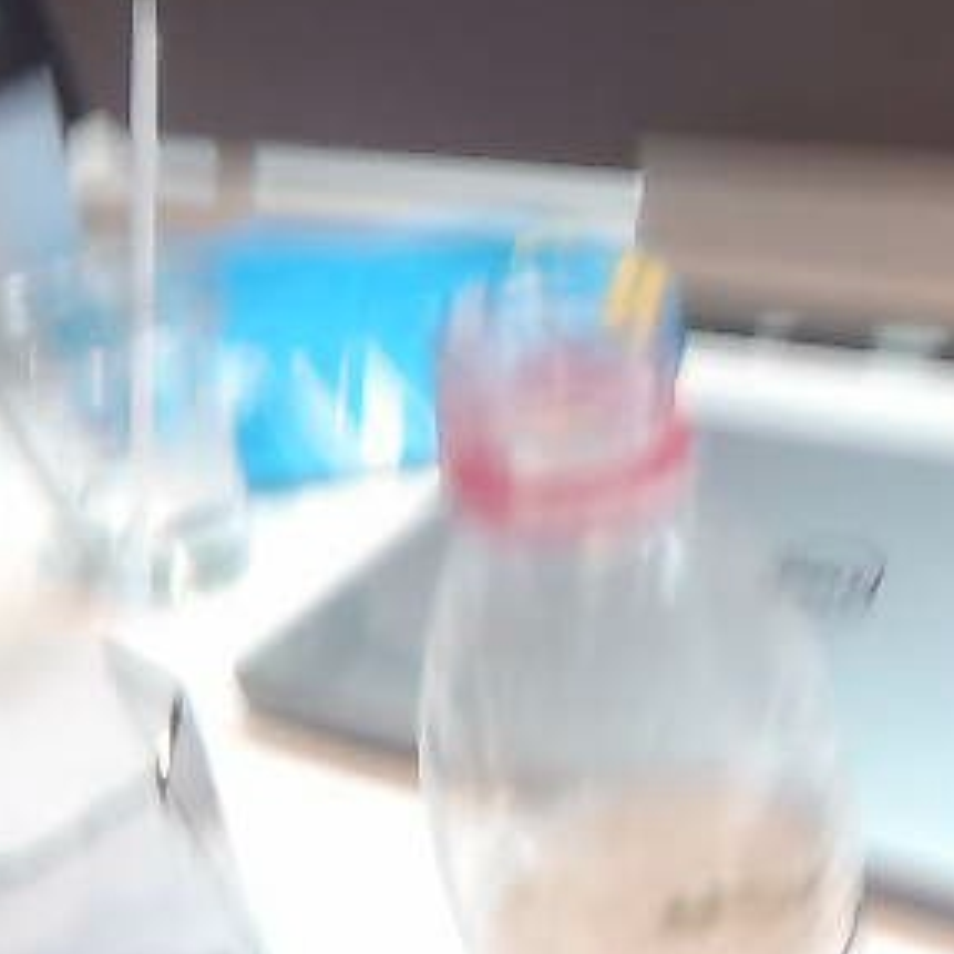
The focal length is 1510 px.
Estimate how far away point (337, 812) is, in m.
0.456
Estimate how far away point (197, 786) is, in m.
0.335
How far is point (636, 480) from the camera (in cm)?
18.1
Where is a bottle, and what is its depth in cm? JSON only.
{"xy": [633, 789], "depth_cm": 19.0}
